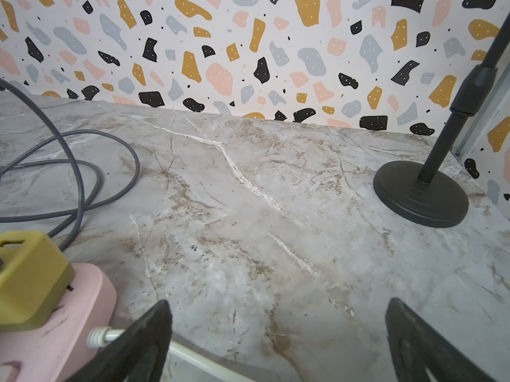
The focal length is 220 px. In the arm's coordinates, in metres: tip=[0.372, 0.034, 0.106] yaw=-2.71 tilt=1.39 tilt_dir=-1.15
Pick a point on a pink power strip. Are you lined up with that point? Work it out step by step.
Pink power strip: pixel (57, 329)
Where the gripper would land if lowered straight down: (272, 378)
Error right in the image ≈ -0.139 m
Error up in the image ≈ 0.012 m
Image right, in the arm's axes = (cos(yaw), sin(yaw)) = (cos(-2.71), sin(-2.71)) = (-0.908, -0.418)
Image up, in the arm's axes = (-sin(yaw), cos(yaw)) = (0.418, -0.908)
Move = error right × image right + error up × image up = -0.139 × (-0.908, -0.418) + 0.012 × (0.418, -0.908) = (0.131, 0.047) m
Goal = tip + move = (0.372, 0.034) + (0.131, 0.047) = (0.503, 0.081) m
Length of the move = √(0.131² + 0.047²) = 0.139 m
Lined up (within 0.02 m)? 0.139 ≥ 0.02, so no
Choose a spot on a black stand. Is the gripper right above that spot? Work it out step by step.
Black stand: pixel (420, 195)
Where the gripper would land if lowered straight down: (272, 378)
Error right in the image ≈ 0.178 m
Error up in the image ≈ 0.167 m
Image right, in the arm's axes = (cos(yaw), sin(yaw)) = (cos(-2.71), sin(-2.71)) = (-0.908, -0.418)
Image up, in the arm's axes = (-sin(yaw), cos(yaw)) = (0.418, -0.908)
Move = error right × image right + error up × image up = 0.178 × (-0.908, -0.418) + 0.167 × (0.418, -0.908) = (-0.092, -0.226) m
Goal = tip + move = (0.372, 0.034) + (-0.092, -0.226) = (0.280, -0.192) m
Length of the move = √((-0.092)² + (-0.226)²) = 0.244 m
Lined up (within 0.02 m)? 0.244 ≥ 0.02, so no
